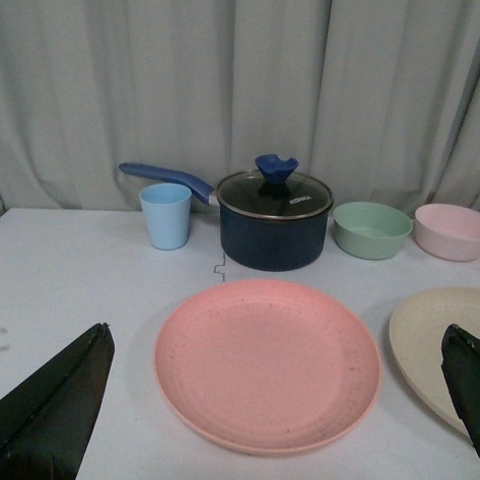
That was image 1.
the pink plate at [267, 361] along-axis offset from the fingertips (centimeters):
23
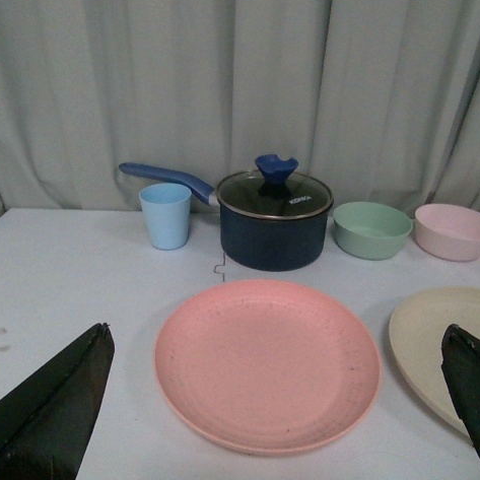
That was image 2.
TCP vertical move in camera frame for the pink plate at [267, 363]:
down
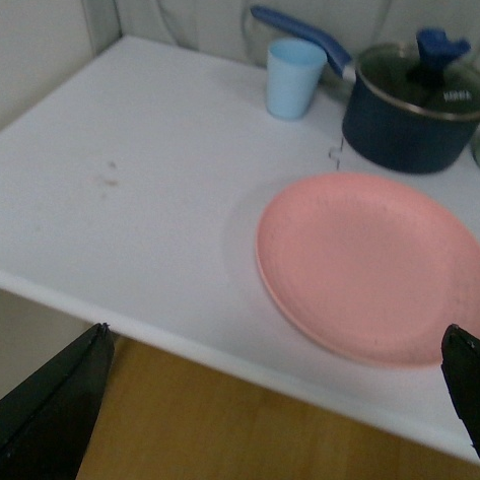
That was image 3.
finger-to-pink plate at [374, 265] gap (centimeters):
33
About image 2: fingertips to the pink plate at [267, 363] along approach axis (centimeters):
23
